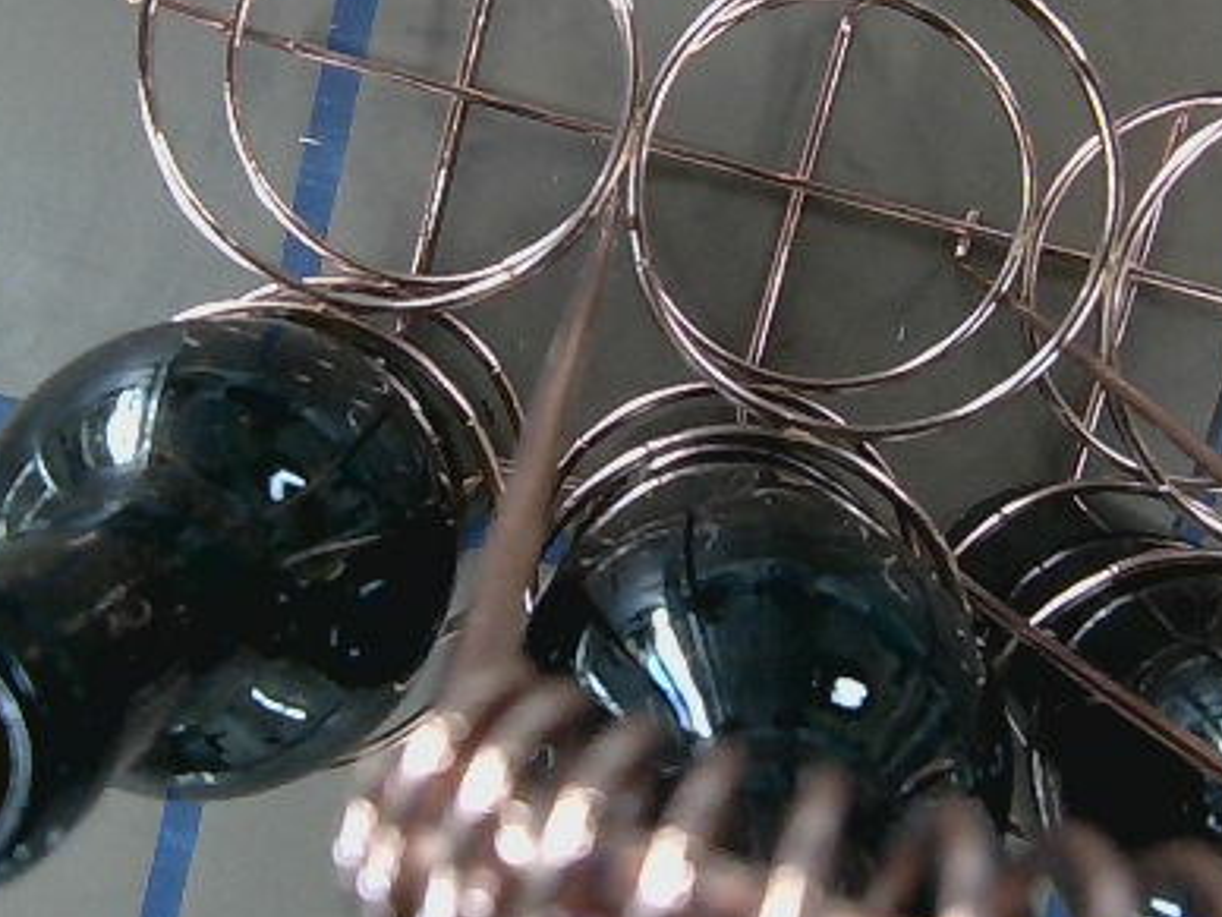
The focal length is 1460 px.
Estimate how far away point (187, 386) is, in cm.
20.3
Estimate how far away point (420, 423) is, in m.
0.231
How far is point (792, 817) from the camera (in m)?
0.141
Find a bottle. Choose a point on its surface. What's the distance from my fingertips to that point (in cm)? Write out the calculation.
Where the fingertips would meet: pixel (775, 890), depth ≈ 16.0 cm
Bottle: pixel (193, 590), depth ≈ 16.3 cm
Forward = object depth − fingertip depth = 16.3 − 16.0 = 0.3 cm
Right of the fingertips ≈ -6.5 cm
Down from the fingertips ≈ -3.2 cm
Straight-line distance = √(forward² + right² + down²) = √(0.3² + (-6.5)² + (-3.2)²) = 7.3 cm
